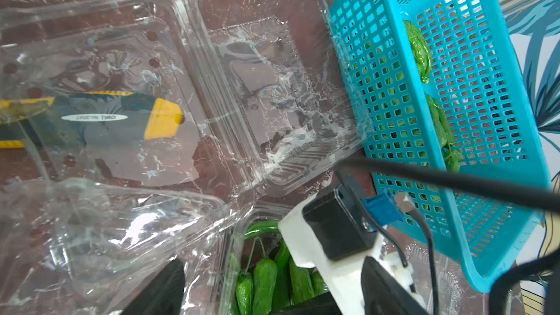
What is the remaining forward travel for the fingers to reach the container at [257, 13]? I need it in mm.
Roughly 232 millimeters.
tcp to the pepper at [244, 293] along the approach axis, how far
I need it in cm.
Roughly 6.0 centimeters.
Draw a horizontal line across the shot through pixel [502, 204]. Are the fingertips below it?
Yes.
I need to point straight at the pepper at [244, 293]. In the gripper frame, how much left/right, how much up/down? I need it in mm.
Left: 24 millimeters, down: 118 millimeters.
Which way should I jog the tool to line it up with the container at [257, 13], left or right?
Left.
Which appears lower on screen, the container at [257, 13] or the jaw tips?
The jaw tips.
